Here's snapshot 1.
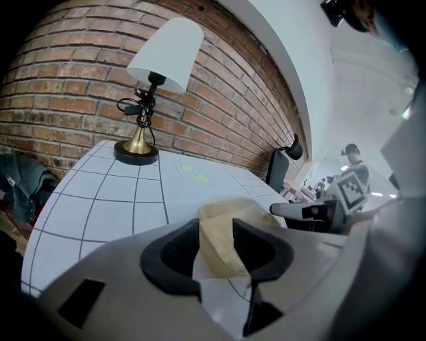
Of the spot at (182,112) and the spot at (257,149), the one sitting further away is the spot at (257,149).
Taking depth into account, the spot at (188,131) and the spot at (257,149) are 0.54m apart.
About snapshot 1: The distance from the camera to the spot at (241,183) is 0.42m.
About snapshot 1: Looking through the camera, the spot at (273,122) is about 0.65m away.
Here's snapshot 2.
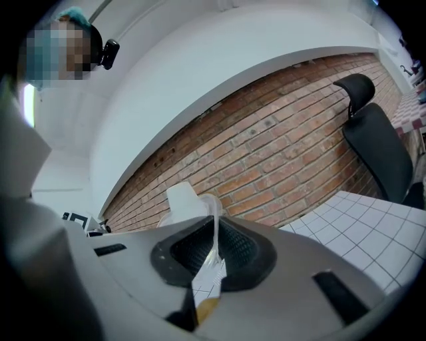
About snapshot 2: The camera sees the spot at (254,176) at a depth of 0.45m.
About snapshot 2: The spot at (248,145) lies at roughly 0.46m from the camera.
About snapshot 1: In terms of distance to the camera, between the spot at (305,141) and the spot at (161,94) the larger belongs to the spot at (305,141).
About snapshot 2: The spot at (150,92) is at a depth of 0.56m.
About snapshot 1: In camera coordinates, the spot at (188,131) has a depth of 0.40m.
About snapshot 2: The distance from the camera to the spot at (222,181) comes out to 0.50m.
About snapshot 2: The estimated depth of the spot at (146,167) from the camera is 0.72m.
